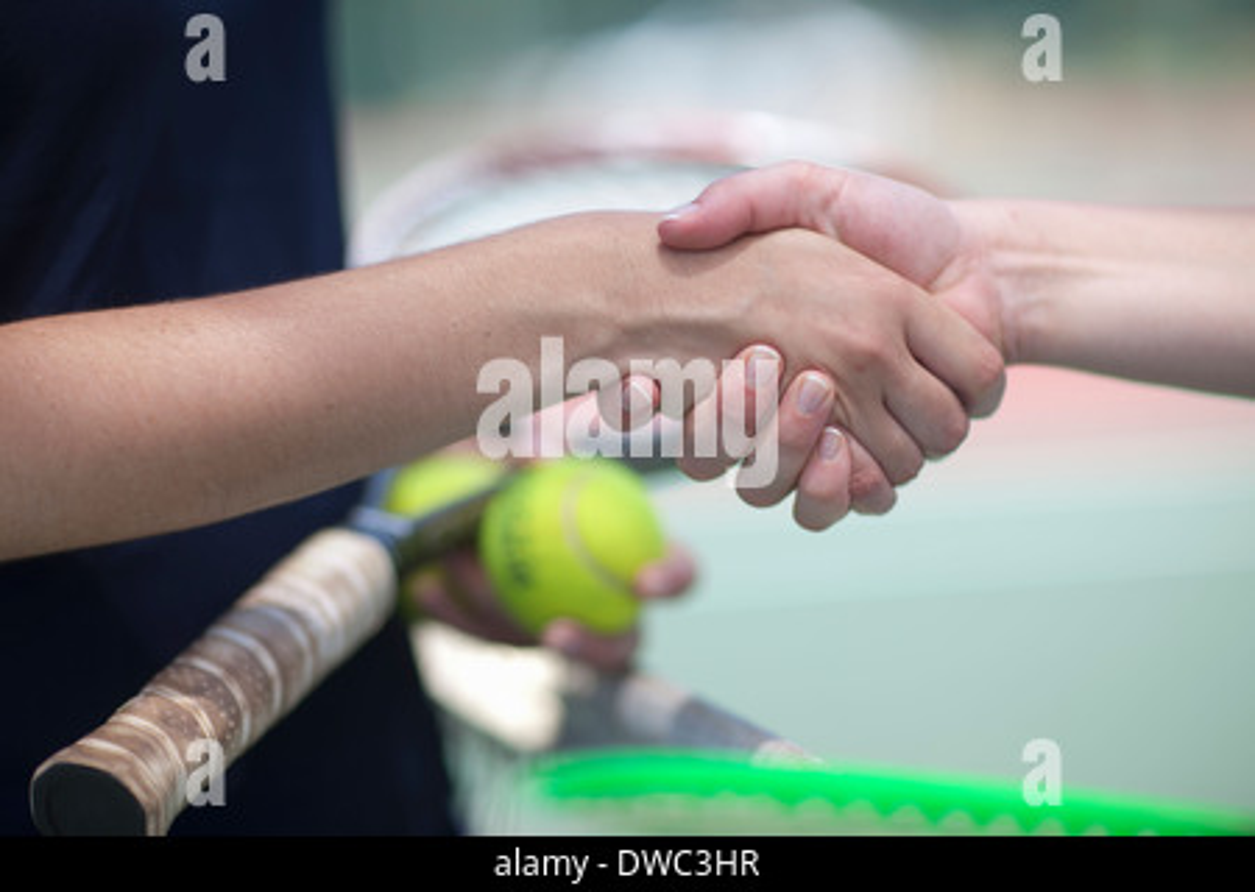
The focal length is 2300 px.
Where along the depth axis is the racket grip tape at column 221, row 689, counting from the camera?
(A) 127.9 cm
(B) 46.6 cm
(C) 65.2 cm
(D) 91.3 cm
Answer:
C
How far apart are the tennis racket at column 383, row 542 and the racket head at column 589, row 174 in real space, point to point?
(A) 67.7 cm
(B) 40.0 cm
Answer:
B
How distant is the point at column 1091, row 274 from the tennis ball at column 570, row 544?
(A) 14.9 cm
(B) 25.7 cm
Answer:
B
